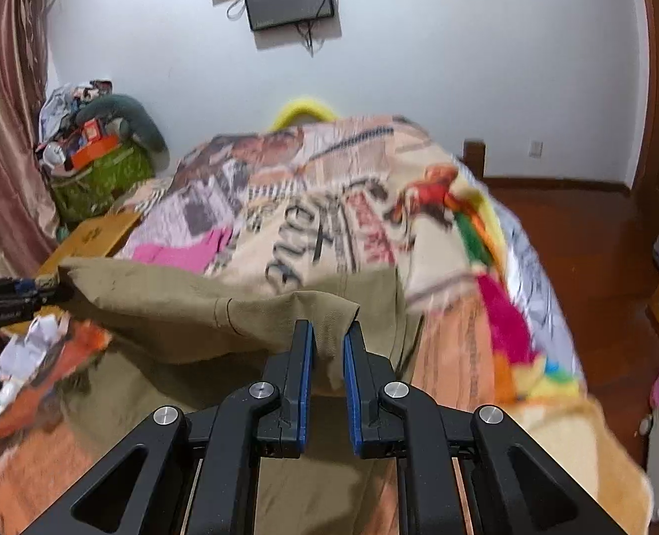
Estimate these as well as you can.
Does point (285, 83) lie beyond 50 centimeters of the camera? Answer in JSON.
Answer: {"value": true}
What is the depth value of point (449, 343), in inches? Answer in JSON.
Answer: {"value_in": 11.8}
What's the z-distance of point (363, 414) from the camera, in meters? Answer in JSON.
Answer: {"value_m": 0.072}
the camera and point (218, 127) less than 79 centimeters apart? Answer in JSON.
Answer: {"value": false}
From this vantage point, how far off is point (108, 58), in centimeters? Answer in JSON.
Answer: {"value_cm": 114.2}
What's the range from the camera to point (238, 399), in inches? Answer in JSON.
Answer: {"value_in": 2.8}
